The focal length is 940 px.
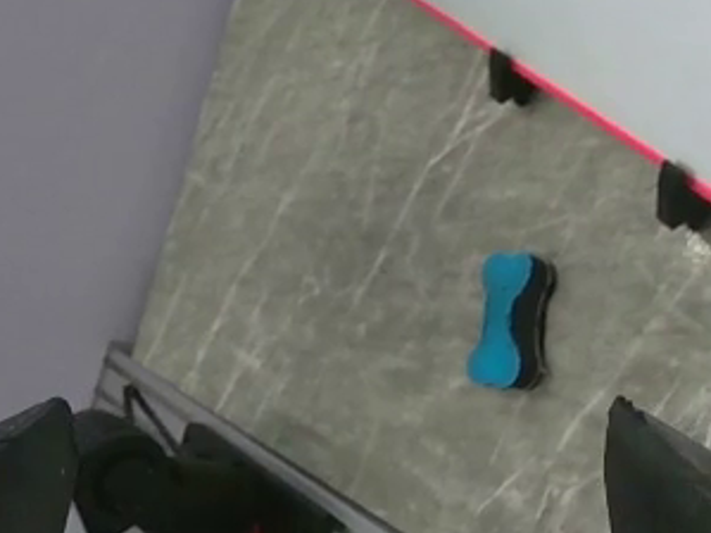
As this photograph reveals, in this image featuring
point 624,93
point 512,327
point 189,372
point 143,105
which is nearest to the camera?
point 624,93

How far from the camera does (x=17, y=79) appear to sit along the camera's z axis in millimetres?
814

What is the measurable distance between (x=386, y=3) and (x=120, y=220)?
1.150 feet

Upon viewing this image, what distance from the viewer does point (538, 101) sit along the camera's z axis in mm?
539

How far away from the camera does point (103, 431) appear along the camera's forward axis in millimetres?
584

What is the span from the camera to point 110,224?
2.892 ft

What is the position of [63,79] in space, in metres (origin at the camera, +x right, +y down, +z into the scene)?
(-0.259, -0.164, 0.835)

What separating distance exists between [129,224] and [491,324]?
492 millimetres

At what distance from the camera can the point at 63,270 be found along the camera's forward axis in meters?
0.86

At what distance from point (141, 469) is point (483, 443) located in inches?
8.54

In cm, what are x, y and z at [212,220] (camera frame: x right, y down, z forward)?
(-12.3, -3.9, 81.3)

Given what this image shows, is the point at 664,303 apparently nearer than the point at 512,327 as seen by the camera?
Yes

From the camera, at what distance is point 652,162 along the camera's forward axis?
0.47 meters

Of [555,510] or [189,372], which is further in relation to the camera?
[189,372]

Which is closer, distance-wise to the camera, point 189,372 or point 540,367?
point 540,367

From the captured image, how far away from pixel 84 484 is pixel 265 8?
1.481 feet

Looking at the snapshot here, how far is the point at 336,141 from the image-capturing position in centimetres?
69.1

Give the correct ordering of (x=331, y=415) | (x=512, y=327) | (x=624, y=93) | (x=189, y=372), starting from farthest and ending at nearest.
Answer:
(x=189, y=372)
(x=331, y=415)
(x=512, y=327)
(x=624, y=93)

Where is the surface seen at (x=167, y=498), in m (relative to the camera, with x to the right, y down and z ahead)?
(-0.121, 0.149, 0.595)

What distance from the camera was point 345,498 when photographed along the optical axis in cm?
59.3

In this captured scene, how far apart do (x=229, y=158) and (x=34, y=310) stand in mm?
232

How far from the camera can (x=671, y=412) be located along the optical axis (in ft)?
1.40

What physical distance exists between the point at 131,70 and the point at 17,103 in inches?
4.24
